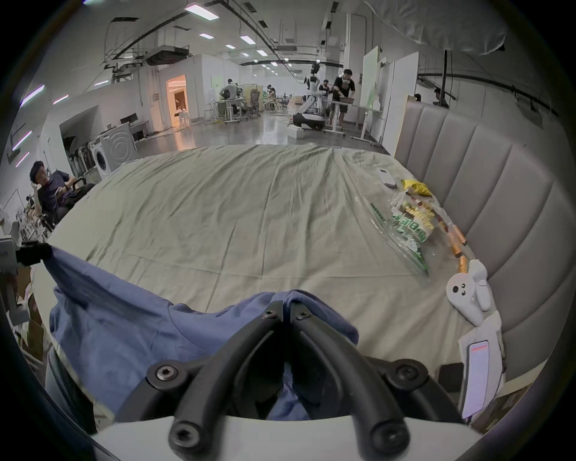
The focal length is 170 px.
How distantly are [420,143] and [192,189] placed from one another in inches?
36.26

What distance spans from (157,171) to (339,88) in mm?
4133

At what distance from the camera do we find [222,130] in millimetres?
3700

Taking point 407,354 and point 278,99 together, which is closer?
point 407,354

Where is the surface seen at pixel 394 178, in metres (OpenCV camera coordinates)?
(0.421, -0.207, 0.573)

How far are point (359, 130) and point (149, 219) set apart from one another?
480.3cm

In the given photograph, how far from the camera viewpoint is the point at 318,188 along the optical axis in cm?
48.9

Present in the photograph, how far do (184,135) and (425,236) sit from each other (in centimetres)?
547.1

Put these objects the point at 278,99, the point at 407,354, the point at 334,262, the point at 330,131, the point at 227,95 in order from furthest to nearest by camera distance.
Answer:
the point at 278,99, the point at 227,95, the point at 330,131, the point at 334,262, the point at 407,354

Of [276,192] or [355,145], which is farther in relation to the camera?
[355,145]

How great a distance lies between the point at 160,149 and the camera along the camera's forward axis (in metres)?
3.07

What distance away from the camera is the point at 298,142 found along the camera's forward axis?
2.60 meters

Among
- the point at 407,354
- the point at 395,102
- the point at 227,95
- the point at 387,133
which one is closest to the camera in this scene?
the point at 407,354

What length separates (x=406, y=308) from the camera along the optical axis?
22.8 centimetres

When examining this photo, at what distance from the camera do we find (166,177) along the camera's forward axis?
0.56 metres

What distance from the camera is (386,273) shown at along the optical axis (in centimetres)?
28.2

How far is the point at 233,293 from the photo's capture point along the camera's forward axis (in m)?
0.26

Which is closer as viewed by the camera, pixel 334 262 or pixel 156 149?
pixel 334 262

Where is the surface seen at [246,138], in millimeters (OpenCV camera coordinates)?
(-808, -1770, 2922)

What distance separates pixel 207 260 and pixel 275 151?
613 millimetres

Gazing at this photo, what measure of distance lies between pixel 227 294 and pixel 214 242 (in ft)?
0.40

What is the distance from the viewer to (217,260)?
0.30m

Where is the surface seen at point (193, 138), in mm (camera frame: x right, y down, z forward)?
(-2362, -2304, 3422)
